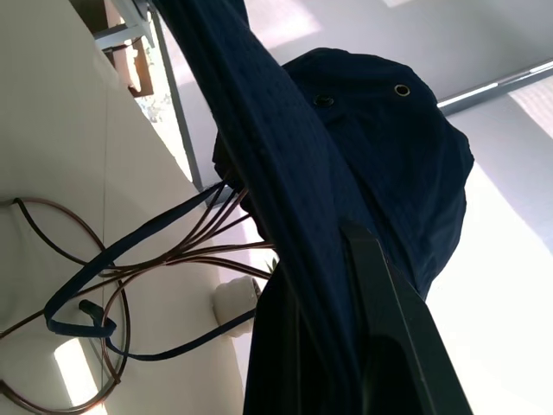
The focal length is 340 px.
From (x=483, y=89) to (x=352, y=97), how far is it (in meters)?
0.929

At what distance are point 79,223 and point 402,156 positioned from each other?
12.95 inches

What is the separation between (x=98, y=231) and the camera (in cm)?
37.9

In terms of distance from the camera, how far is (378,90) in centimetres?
16.8

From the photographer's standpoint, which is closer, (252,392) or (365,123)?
(252,392)

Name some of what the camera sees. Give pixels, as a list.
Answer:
- hat stand [177,256]
- chin cord [82,299]

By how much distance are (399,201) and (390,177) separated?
0.011 meters

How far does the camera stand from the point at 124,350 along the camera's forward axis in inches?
13.82

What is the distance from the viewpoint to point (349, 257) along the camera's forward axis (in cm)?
7.3

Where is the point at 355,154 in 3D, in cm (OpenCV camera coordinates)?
(3.5, -2.2, 14.4)

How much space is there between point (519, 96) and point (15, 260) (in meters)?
1.084

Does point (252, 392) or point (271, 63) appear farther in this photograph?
point (271, 63)

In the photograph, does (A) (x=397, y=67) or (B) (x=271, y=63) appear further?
(A) (x=397, y=67)

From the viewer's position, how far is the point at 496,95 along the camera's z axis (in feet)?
2.879

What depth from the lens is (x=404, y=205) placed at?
0.139 m

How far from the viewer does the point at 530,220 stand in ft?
2.519

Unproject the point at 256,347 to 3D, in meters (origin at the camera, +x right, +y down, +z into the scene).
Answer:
(-0.003, 0.027, 0.065)

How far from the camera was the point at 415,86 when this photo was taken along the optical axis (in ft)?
0.556
